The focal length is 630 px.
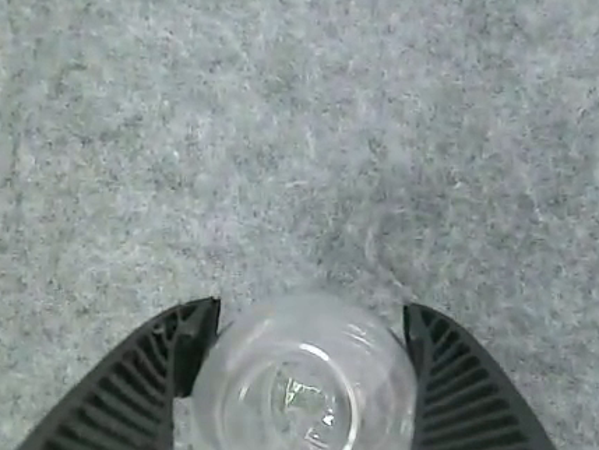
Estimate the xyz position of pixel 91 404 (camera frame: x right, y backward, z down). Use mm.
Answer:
(-32, -100, 28)

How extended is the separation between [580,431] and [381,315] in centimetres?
7.4

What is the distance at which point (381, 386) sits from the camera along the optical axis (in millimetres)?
130

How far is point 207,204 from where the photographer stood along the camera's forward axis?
8.40 inches

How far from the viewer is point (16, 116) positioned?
0.22 meters

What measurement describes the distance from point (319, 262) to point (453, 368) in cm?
10.0

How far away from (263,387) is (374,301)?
0.274 ft

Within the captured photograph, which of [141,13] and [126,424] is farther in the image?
[141,13]

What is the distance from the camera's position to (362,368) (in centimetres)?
13.1

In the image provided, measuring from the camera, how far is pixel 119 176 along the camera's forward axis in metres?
0.21

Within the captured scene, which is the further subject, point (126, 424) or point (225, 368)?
point (225, 368)

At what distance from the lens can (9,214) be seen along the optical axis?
21.1 centimetres

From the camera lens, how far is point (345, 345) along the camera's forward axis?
0.13 m

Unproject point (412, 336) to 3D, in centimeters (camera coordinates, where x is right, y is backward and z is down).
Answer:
(2.3, -12.8, 2.3)

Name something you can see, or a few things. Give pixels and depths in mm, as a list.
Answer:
- bottle (302, 408): 131 mm

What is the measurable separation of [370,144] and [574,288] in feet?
0.28

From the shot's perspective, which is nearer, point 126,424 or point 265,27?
point 126,424

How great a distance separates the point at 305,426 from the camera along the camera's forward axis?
0.13 meters
